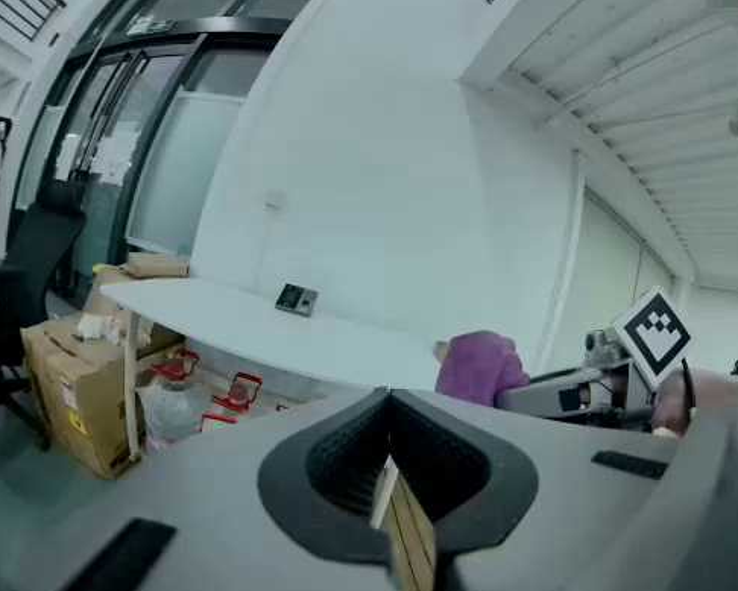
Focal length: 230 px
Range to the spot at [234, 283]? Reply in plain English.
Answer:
The z-distance from the camera to the spot at [234, 283] is 44.9 in.
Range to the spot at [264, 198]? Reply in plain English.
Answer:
The z-distance from the camera to the spot at [264, 198] is 43.0 in.
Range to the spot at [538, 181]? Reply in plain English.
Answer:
The z-distance from the camera to the spot at [538, 181] is 50.6 in.
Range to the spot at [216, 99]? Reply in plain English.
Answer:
The z-distance from the camera to the spot at [216, 99] is 48.6 in.
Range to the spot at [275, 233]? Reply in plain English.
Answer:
The z-distance from the camera to the spot at [275, 233] is 44.6 in.
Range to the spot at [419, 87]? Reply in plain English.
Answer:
The z-distance from the camera to the spot at [419, 87] is 42.5 in.
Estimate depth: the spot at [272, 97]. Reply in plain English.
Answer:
Seen from the camera, the spot at [272, 97] lies at a depth of 39.5 in.
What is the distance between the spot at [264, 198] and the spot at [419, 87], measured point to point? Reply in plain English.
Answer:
distance from the spot at [264, 198] to the spot at [419, 87] is roughly 45.3 in
